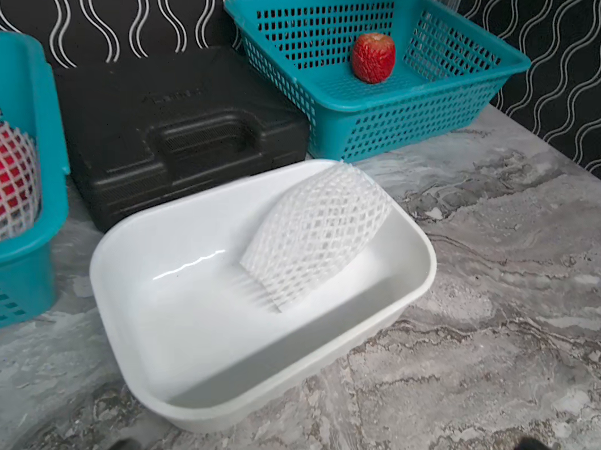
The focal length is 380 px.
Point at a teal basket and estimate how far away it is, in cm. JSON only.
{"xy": [298, 30], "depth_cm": 55.4}
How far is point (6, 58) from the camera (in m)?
0.340
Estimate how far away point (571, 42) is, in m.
0.580
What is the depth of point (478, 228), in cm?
44.9
